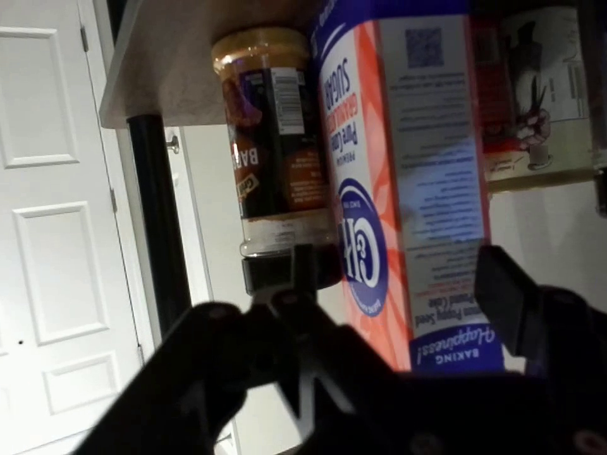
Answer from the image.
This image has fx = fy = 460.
distance from camera to the sugar at pixel <407, 183>?
A) 0.112m B) 0.172m C) 0.072m

B

Give me the range from the camera to point <564, 81>.
A) 0.132m B) 0.498m C) 0.068m D) 0.256m

D

For the log: distance between the sugar at pixel <407, 183> and point <294, 73>?
A) 0.101m B) 0.064m

A

